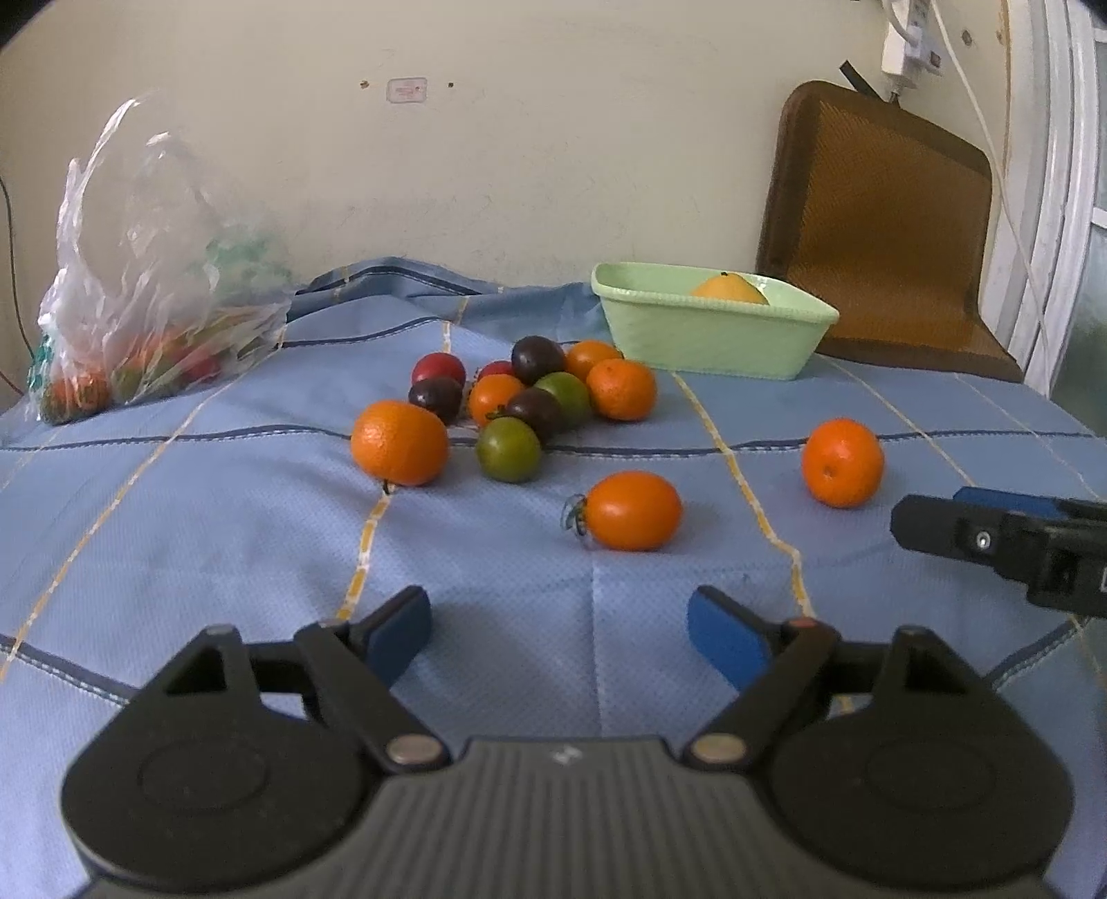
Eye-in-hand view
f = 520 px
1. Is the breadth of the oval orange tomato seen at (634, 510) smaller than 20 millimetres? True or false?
False
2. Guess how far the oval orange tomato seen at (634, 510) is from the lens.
17.5 centimetres
